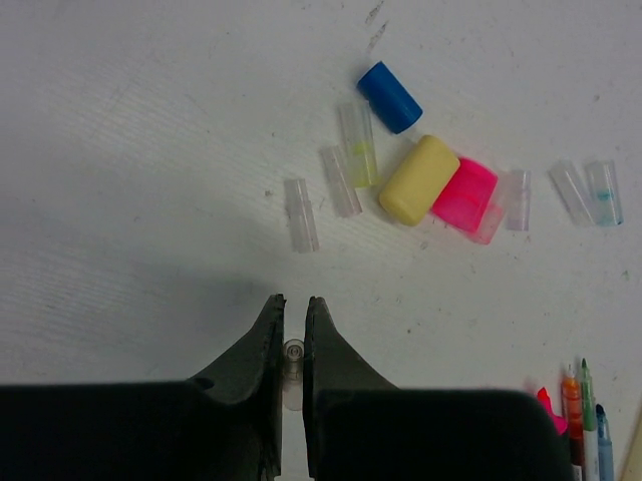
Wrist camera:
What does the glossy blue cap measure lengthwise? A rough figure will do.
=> 3 centimeters
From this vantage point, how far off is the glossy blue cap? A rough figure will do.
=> 18 centimeters
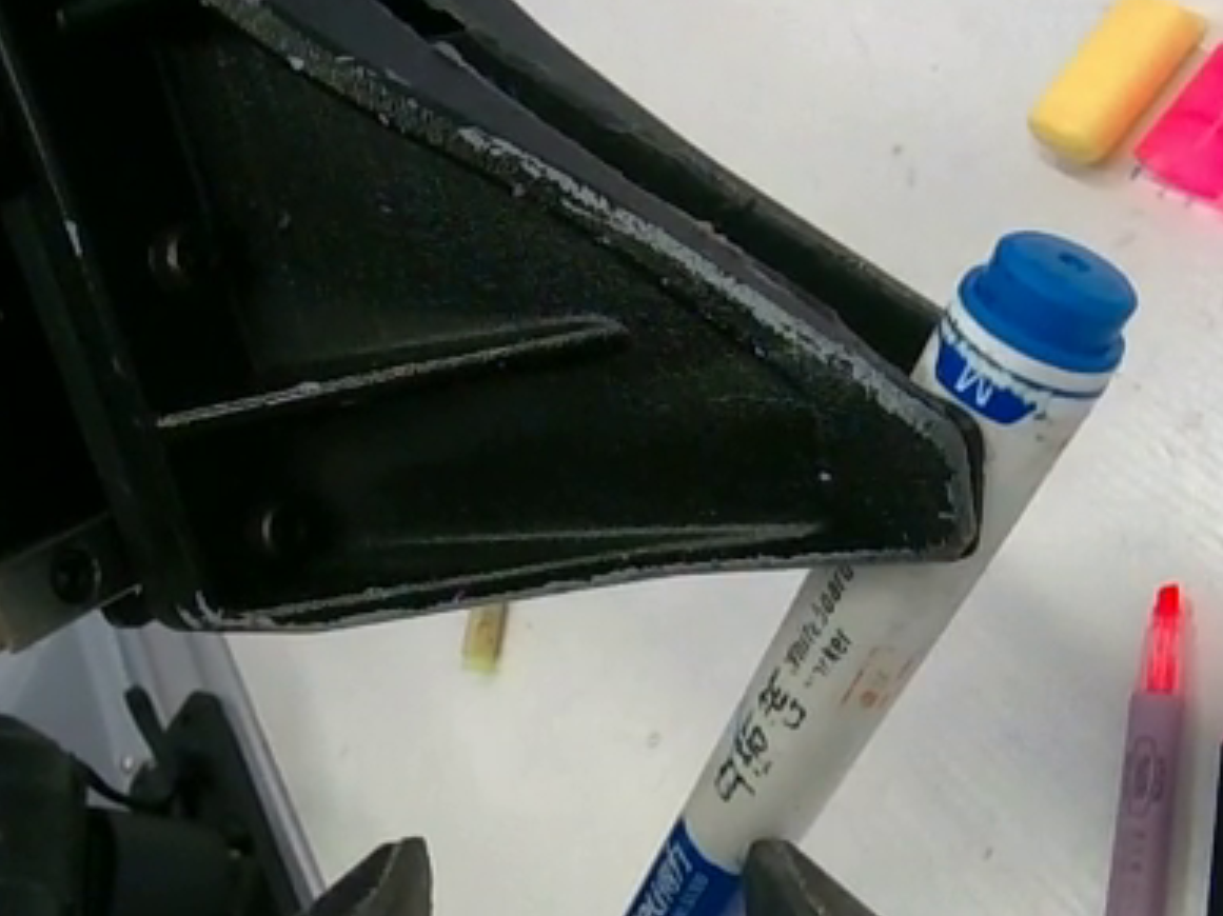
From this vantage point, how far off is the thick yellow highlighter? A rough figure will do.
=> 30 centimeters
